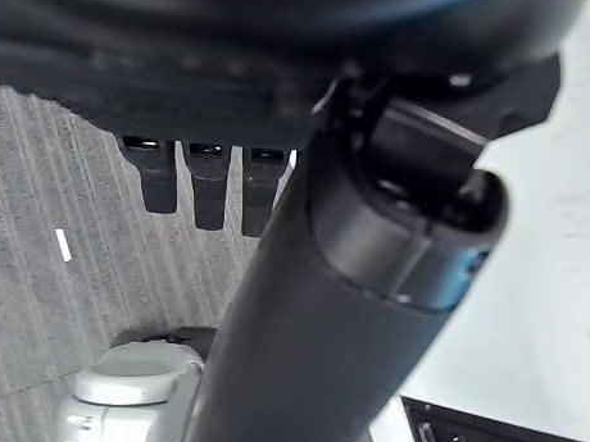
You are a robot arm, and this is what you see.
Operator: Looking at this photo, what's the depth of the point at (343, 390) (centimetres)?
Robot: 6.2 cm
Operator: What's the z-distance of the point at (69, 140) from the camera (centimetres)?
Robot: 59.9 cm
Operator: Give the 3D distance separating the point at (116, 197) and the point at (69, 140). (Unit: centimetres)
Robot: 11.2 cm
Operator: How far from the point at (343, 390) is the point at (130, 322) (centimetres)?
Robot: 62.7 cm
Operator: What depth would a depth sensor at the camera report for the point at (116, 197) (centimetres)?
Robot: 62.2 cm
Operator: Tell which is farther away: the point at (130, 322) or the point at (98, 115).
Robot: The point at (130, 322)
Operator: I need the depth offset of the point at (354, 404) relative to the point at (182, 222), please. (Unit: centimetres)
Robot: -60.8 cm
